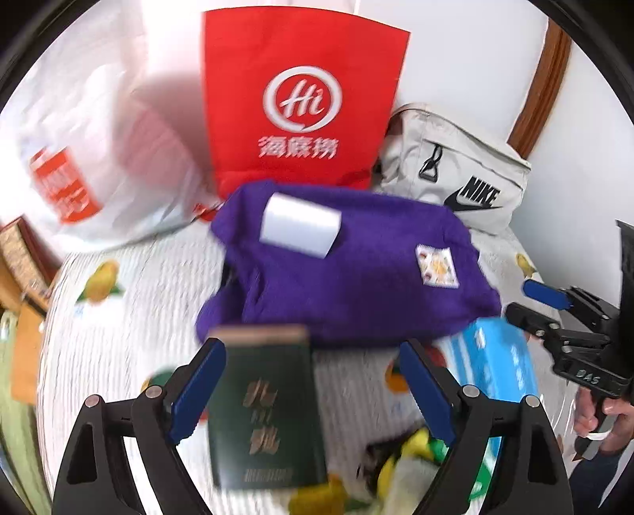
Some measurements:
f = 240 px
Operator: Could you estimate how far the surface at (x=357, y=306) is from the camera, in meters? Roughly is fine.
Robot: Approx. 0.26 m
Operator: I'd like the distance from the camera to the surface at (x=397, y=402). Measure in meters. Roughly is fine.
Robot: Approx. 0.21 m
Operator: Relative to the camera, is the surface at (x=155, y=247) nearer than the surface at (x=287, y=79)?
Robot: No
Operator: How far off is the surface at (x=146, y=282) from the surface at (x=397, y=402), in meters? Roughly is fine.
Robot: Approx. 0.31 m
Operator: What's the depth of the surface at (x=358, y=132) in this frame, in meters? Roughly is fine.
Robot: Approx. 0.26 m
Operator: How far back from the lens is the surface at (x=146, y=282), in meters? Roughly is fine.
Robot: Approx. 0.24 m
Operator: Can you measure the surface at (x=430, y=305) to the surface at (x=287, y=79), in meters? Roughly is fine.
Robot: Approx. 0.31 m
